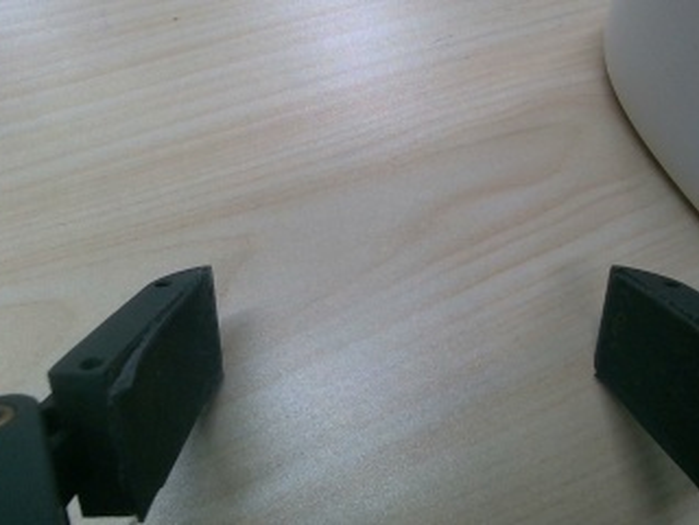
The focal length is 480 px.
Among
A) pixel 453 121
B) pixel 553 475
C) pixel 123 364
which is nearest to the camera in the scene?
pixel 123 364

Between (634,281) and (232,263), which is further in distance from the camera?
(232,263)

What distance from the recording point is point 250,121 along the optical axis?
14.3cm

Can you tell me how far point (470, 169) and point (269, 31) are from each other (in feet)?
0.278

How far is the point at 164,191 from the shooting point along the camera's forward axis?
132mm

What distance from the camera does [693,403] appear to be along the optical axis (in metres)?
0.070

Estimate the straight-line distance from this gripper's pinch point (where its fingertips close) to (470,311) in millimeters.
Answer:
18

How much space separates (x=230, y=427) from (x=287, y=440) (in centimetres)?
1.3

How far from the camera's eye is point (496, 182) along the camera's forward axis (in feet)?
0.431

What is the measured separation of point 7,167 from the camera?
136mm

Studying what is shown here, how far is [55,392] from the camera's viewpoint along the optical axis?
61mm

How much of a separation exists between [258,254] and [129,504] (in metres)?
0.068

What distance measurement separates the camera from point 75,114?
14.5 cm

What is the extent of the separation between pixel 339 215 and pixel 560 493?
8.2 cm

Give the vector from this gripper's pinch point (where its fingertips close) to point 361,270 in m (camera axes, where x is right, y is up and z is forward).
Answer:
(-0.009, 0.006, 0.007)

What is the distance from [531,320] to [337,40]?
0.110m

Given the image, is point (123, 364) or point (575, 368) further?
point (575, 368)

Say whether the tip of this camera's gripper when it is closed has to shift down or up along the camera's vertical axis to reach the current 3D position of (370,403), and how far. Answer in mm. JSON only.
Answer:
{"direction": "down", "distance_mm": 24}

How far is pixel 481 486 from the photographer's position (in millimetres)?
97

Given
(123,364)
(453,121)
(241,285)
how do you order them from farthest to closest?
(453,121)
(241,285)
(123,364)

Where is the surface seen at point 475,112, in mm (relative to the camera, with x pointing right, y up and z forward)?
(38, 46, 143)

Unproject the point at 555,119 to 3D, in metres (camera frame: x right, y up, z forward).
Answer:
(0.063, 0.043, 0.142)

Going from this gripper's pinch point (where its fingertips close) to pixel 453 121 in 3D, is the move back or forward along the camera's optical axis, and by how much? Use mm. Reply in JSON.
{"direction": "forward", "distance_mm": 29}

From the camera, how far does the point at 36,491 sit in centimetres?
4.9

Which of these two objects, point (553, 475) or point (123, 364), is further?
point (553, 475)

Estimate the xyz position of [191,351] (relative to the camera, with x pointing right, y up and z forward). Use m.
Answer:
(-0.027, -0.015, 0.081)

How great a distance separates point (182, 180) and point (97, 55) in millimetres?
62
